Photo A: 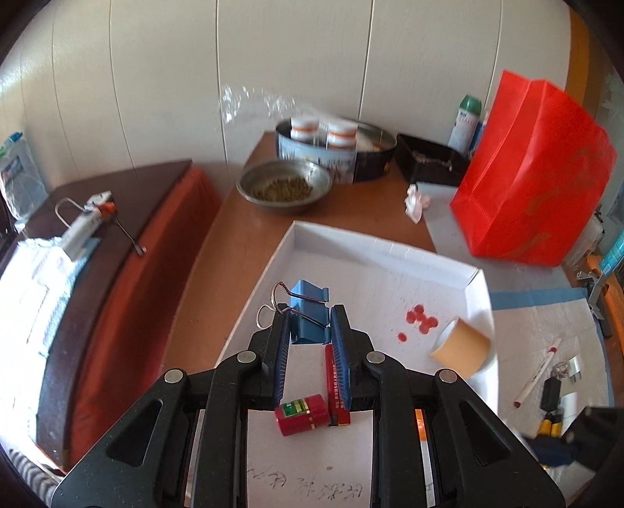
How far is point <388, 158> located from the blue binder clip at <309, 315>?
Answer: roughly 0.418 metres
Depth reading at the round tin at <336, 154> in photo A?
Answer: Close to 0.387 metres.
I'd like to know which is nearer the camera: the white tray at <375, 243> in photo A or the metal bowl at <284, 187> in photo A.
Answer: It looks like the white tray is nearer.
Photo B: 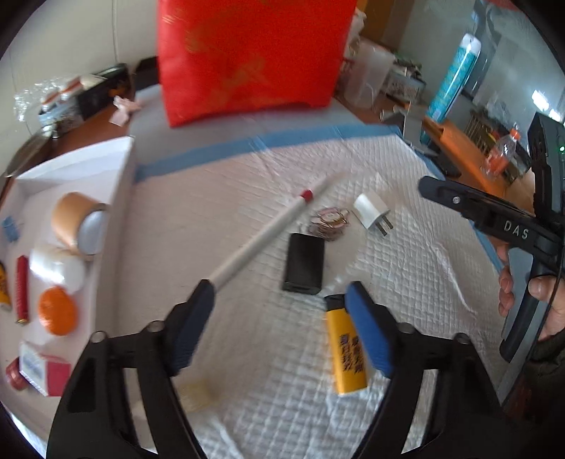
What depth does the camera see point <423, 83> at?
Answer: 0.466 metres.
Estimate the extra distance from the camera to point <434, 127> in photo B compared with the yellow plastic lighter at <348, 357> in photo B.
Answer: Estimated 0.312 metres.
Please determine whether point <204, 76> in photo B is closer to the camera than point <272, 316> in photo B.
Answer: no
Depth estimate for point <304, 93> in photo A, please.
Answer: About 0.533 metres.
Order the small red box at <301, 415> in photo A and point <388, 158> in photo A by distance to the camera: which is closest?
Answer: The nearer one is the small red box at <301, 415> in photo A.
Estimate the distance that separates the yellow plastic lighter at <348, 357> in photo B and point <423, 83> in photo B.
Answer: Best guess: 0.775 metres.
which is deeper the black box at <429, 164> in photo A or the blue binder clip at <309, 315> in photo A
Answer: The black box is further away.
